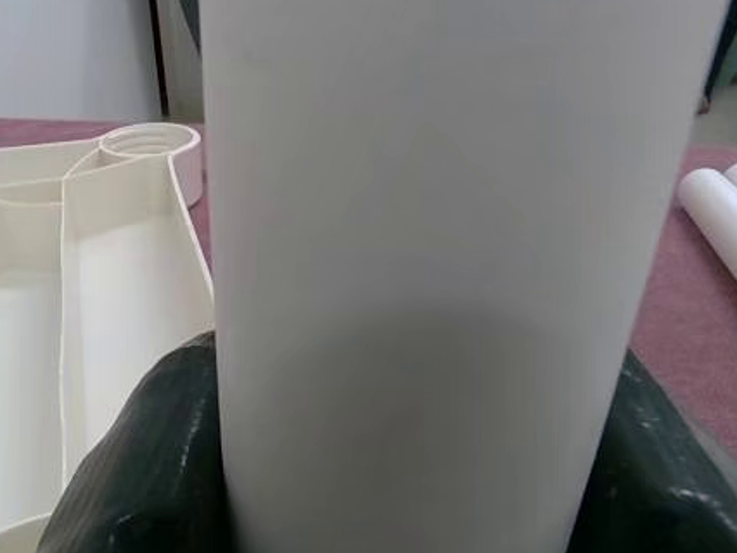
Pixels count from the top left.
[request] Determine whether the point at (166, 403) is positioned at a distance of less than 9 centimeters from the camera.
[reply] Yes
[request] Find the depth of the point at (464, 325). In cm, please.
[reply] I'd estimate 5.3 centimeters.
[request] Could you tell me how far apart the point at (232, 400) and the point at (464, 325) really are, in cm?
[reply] My estimate is 2.2 centimeters.
